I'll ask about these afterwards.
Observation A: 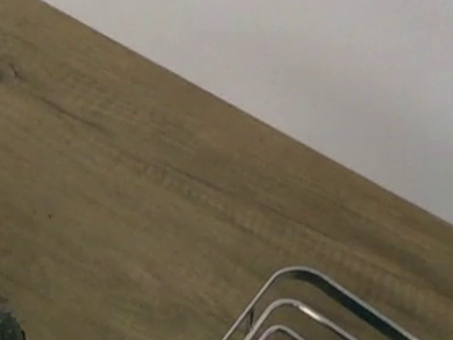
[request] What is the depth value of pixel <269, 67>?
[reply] 49.9cm
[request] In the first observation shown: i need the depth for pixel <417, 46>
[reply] 41.6cm
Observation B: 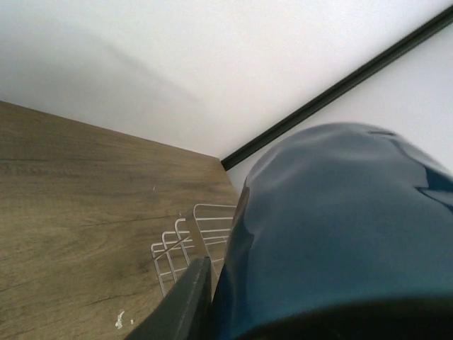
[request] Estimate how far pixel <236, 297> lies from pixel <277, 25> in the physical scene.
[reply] 45.0cm
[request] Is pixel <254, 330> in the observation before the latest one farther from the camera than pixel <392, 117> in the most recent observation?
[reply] no
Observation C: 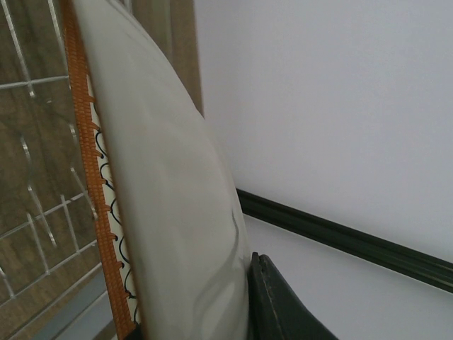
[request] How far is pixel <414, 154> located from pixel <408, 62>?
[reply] 11.2cm
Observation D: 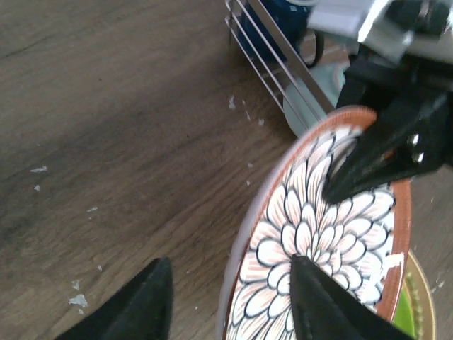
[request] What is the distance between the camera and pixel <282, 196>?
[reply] 13.0cm
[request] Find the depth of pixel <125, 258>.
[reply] 27.9cm
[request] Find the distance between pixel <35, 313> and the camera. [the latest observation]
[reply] 24.9cm
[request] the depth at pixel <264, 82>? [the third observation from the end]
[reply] 56.8cm
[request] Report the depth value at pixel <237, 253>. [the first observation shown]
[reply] 47.2cm
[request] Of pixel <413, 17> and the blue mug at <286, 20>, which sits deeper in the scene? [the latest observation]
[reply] the blue mug at <286, 20>
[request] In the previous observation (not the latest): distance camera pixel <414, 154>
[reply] 33.7cm
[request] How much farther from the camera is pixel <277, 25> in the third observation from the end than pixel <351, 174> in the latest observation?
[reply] 26.9cm
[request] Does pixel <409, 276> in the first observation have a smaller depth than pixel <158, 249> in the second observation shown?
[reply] no
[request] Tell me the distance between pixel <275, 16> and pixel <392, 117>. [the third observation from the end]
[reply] 44.8cm
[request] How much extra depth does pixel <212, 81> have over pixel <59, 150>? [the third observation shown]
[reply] 17.2cm
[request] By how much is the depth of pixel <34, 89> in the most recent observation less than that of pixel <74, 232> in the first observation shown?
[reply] 14.1cm
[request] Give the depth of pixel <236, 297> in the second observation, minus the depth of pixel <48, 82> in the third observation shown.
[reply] -16.7cm
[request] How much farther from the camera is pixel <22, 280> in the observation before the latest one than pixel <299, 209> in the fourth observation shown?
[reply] 12.2cm
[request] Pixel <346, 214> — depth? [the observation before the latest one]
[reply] 43.6cm
